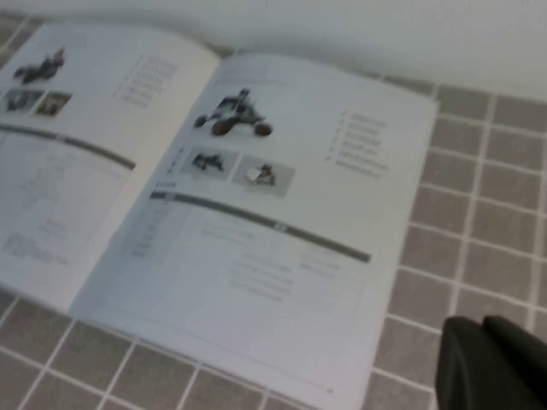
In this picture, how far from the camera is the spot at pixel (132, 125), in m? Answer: Approximately 0.439 m.
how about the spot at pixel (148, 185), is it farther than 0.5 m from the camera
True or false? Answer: False.
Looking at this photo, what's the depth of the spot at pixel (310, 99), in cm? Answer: The depth is 46.3 cm.
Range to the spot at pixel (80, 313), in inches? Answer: It's 14.4 in away.
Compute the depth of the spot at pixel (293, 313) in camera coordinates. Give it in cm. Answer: The camera is 35.9 cm from the spot at pixel (293, 313).
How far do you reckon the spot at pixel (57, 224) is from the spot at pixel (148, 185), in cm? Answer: They're about 7.4 cm apart.
